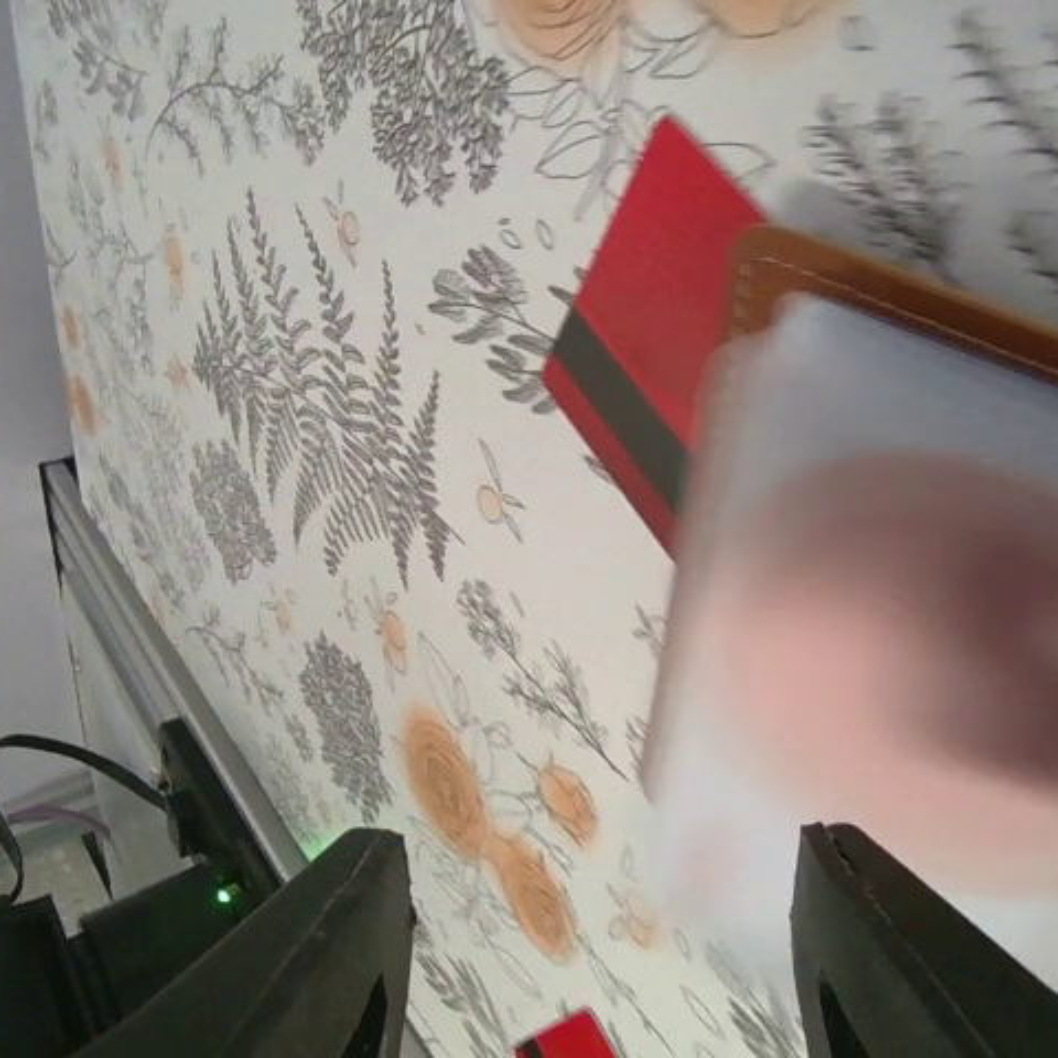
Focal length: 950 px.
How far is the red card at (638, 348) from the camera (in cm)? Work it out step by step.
Physical size ≈ 5.4 cm
Endpoints: (606, 465), (695, 142)
Size in the image = √((695 − 606)² + (465 − 142)²) = 335 px
Depth = focal length × physical size ÷ size in the image = 950 × 5.4 ÷ 335 = 15.3 cm
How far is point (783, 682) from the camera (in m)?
0.122
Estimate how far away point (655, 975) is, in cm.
19.4
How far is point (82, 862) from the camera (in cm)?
72.8
